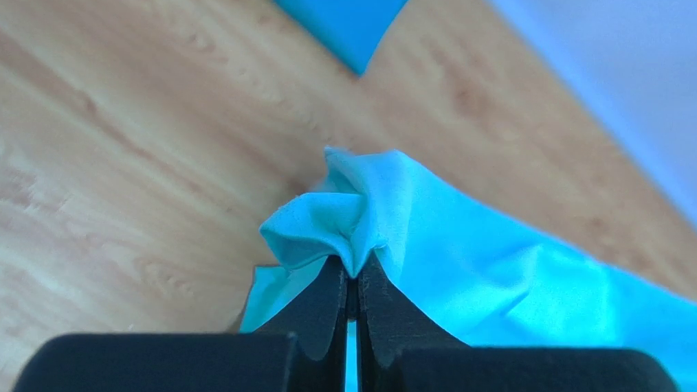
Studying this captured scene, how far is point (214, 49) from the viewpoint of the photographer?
0.441 metres

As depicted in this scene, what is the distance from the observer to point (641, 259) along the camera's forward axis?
706mm

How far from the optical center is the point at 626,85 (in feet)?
2.140

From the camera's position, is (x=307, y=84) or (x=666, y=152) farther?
(x=666, y=152)

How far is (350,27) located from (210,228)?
0.260 m

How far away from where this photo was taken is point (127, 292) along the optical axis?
381 mm

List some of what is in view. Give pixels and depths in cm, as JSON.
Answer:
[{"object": "pinched cloth", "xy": [344, 224], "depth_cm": 14.2}]

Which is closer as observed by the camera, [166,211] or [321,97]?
[166,211]

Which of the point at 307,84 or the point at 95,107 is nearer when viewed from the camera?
the point at 95,107

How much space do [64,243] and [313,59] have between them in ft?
0.975

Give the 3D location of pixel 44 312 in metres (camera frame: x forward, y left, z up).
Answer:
(0.353, 0.241, -0.092)

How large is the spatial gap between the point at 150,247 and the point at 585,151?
61.9cm

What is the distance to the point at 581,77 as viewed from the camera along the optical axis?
67.2cm

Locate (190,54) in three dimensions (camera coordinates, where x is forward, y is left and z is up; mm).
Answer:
(430, 152, 136)

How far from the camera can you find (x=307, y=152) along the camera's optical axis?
0.471 metres

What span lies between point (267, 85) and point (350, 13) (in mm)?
125

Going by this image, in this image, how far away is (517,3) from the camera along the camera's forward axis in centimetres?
62.5

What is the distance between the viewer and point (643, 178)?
2.412ft
